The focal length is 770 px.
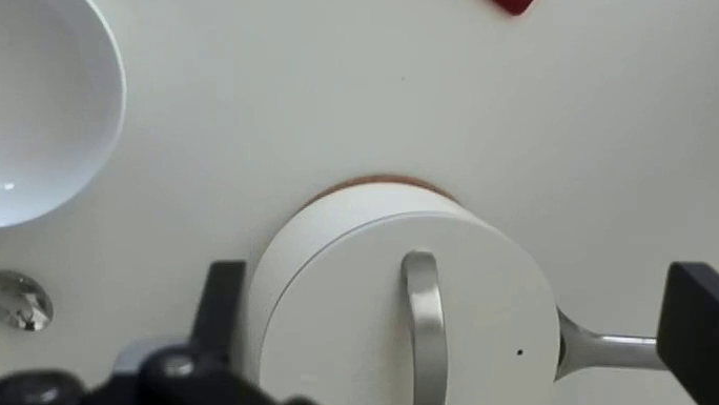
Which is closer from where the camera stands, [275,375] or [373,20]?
[275,375]

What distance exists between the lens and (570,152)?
63.2cm

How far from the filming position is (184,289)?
0.575 metres

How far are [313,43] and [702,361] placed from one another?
0.444m

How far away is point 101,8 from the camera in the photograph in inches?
20.26

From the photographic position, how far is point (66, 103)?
50.8cm

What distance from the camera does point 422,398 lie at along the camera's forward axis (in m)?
0.457

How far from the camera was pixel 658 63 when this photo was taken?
0.633m

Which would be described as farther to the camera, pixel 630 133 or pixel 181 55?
pixel 630 133

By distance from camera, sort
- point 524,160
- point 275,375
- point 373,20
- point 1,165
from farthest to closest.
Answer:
point 524,160 > point 373,20 > point 1,165 > point 275,375

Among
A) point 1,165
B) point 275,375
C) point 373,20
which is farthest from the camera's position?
point 373,20

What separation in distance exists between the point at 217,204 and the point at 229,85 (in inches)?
3.46

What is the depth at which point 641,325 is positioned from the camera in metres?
0.696

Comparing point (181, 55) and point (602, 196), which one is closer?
point (181, 55)

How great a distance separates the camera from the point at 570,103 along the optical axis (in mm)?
622

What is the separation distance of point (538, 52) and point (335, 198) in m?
0.205

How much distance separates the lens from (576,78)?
617 mm

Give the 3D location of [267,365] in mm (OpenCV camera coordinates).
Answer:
(-57, 99, 466)

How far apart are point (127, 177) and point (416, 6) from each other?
244 mm

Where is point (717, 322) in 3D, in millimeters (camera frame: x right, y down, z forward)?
(63, 21, 142)

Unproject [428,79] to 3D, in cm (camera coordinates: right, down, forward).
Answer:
(5.1, -9.3, 58.6)

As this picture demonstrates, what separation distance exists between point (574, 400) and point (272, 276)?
0.345 meters

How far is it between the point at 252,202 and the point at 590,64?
0.285 metres
